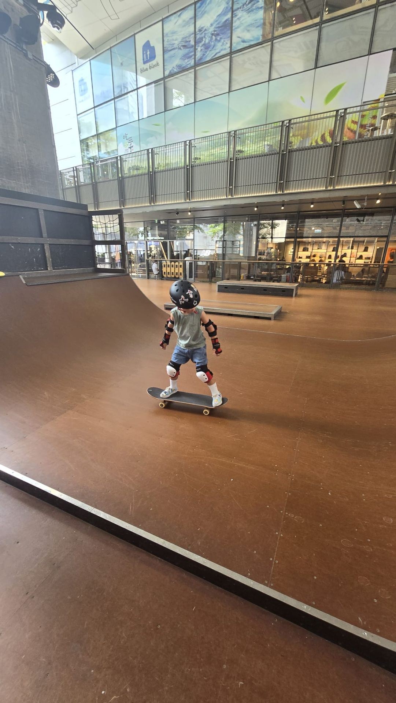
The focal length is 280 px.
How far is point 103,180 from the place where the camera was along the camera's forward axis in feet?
52.6

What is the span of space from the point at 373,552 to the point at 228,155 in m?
14.5

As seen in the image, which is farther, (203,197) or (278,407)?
(203,197)

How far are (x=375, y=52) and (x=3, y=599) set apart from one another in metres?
17.2

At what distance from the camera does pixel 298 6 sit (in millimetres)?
11383

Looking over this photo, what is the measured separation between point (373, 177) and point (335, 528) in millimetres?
12454

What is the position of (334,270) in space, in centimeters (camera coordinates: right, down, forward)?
(676, -402, 1385)

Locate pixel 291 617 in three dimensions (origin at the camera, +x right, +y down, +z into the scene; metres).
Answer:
(0.43, 1.22, 1.28)

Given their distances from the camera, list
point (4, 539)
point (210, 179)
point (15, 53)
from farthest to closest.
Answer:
point (210, 179), point (15, 53), point (4, 539)

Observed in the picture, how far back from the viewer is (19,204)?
5355 mm

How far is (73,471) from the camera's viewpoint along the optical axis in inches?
83.3

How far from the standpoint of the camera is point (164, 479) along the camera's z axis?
6.68ft

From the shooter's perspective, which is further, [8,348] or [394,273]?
[394,273]

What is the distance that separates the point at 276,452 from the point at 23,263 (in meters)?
5.98

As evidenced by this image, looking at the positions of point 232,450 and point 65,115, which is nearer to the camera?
point 232,450

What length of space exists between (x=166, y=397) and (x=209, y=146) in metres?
13.9

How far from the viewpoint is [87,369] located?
3.84 meters

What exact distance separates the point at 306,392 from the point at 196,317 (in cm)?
165

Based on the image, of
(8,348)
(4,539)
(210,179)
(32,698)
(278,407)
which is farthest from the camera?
(210,179)

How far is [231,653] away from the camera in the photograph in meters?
1.17

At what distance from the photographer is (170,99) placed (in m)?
14.5

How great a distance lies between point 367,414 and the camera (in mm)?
2889

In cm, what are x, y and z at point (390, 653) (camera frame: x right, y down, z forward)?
(77, 121, 111)
